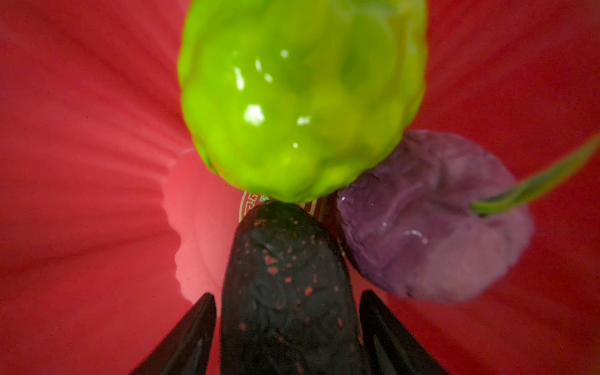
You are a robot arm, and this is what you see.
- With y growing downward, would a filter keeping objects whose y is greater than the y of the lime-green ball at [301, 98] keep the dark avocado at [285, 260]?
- yes
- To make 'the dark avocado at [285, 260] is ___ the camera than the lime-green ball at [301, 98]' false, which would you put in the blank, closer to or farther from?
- closer to
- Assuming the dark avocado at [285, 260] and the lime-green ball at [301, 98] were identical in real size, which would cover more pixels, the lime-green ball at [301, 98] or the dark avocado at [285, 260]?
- the lime-green ball
